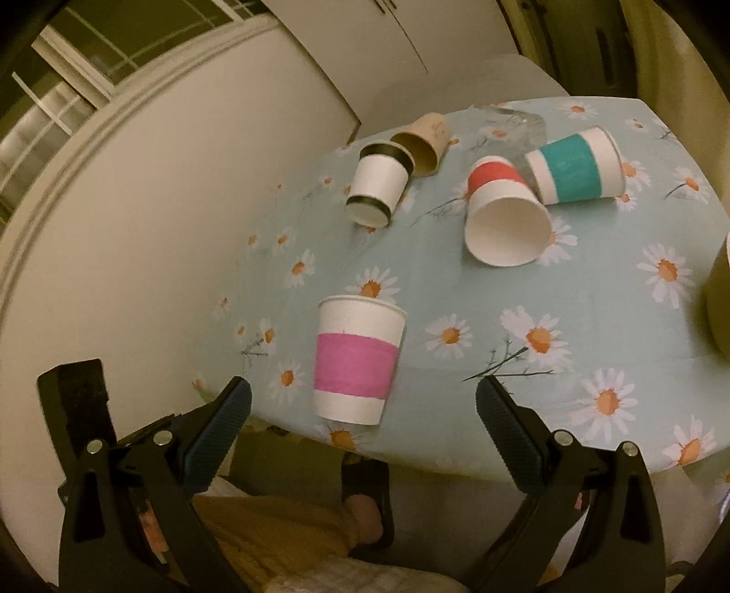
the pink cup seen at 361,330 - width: 62 millimeters
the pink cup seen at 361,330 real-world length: 92 millimeters
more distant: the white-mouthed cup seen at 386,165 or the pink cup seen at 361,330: the white-mouthed cup
